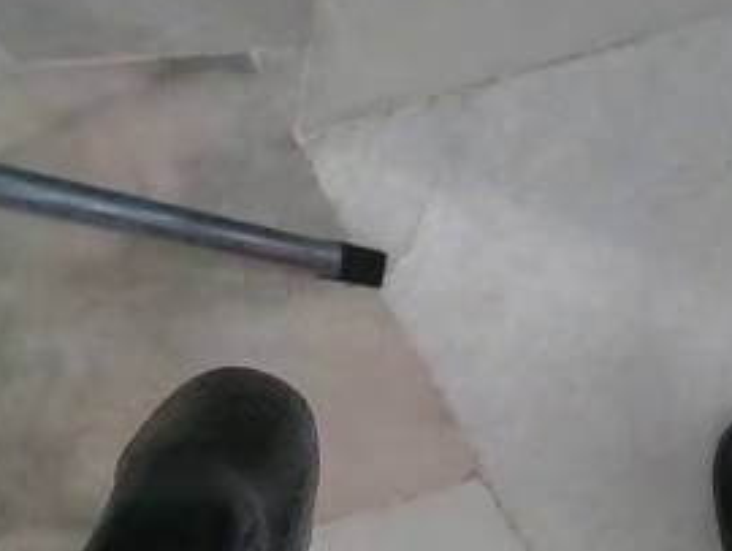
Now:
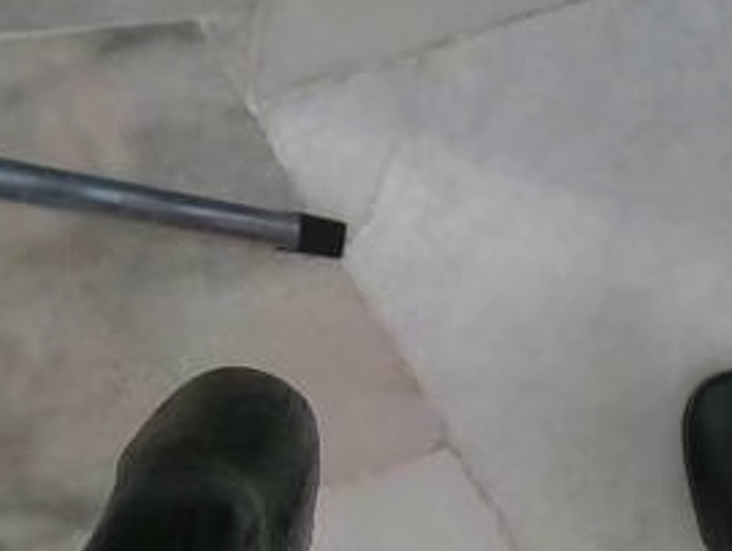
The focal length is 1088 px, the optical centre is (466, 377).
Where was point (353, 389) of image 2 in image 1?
[387, 417]
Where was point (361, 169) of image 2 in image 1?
[403, 202]
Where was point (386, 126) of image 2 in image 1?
[429, 160]
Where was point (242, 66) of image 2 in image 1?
[291, 98]
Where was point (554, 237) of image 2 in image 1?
[590, 274]
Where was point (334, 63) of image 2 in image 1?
[381, 98]
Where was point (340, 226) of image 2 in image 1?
[380, 256]
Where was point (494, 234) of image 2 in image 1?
[532, 270]
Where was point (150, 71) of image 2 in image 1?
[202, 101]
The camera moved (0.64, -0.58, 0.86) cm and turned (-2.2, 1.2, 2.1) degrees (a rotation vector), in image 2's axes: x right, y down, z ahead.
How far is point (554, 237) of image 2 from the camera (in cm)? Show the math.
In image 1: (590, 274)
Lens distortion: small
Corrected for the turn = (590, 274) rotated by (2.2, -1.2, -2.1) degrees = (563, 228)
Parallax in x = 563 − 554 = 9 px, too small to triangulate
Depth by eye ≈ 60.3 cm
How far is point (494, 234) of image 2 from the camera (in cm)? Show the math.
In image 1: (532, 270)
Lens distortion: small
Corrected for the turn = (532, 270) rotated by (2.2, -1.2, -2.1) degrees = (505, 226)
Parallax in x = 505 − 494 = 11 px
Pixels from centre = 505 − 466 = 39 px
Depth = (focal length × move right − pixels from centre × move ahead) ÷ parallax = (1088 × 0.64 − 39 × 0.86) ÷ 11 = (696.32 − 33.54) ÷ 11 = 662.78 ÷ 11 = 60.3 cm
